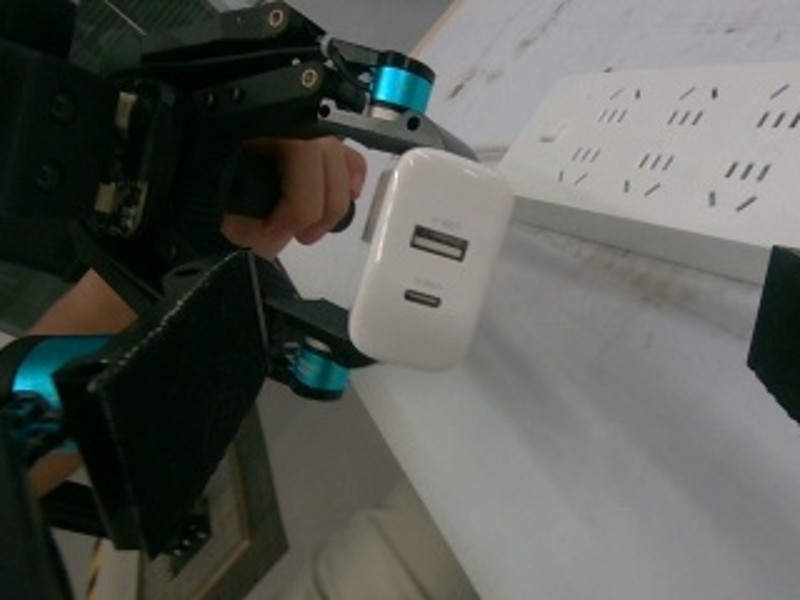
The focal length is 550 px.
Input: In an upside-down mirrored copy of this picture, flipped only top to bottom, which half holds the power strip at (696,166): right or left?
1: right
2: left
Output: 1
Input: Which side edge of the frame is the power strip farthest from: left or right?
1: right
2: left
Output: 2
